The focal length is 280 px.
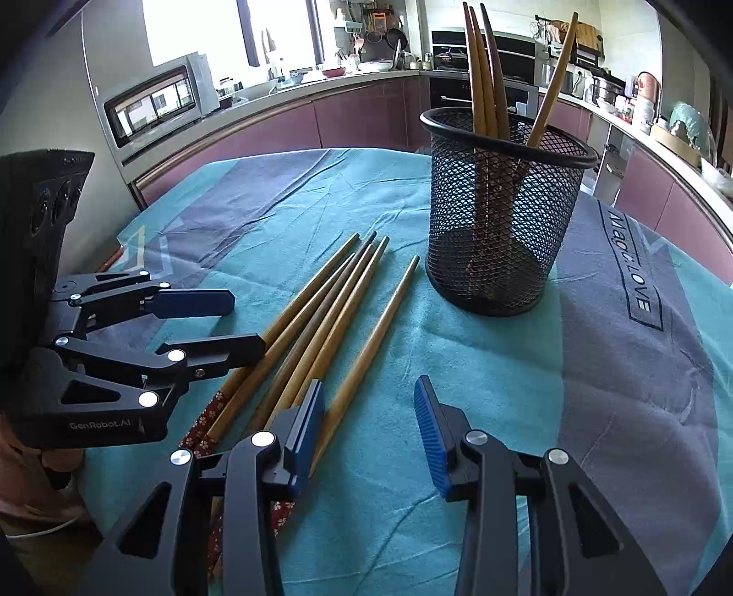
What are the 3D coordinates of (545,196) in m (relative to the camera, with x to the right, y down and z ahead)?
(0.073, -0.049, 0.091)

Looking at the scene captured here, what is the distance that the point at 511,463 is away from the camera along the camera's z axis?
63mm

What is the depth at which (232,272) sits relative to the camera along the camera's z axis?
0.19 metres

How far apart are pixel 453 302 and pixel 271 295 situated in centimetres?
11.3

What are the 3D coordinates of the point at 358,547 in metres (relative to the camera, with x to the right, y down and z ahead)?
(-0.004, 0.091, 0.083)

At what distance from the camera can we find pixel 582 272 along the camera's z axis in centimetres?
16.0

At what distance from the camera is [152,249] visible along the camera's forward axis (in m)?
0.24

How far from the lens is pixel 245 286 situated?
0.18 meters

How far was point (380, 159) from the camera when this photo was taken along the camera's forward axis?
0.935ft

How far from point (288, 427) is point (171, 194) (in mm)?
465

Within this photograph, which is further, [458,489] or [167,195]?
[167,195]

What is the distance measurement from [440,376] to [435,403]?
3.4cm

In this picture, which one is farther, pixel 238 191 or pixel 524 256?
pixel 238 191

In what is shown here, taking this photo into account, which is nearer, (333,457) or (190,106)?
(333,457)

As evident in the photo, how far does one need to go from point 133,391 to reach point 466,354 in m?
0.15

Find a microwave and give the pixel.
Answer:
[155, 105]

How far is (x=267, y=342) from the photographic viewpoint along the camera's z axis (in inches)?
5.70

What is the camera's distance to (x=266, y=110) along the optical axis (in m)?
0.65
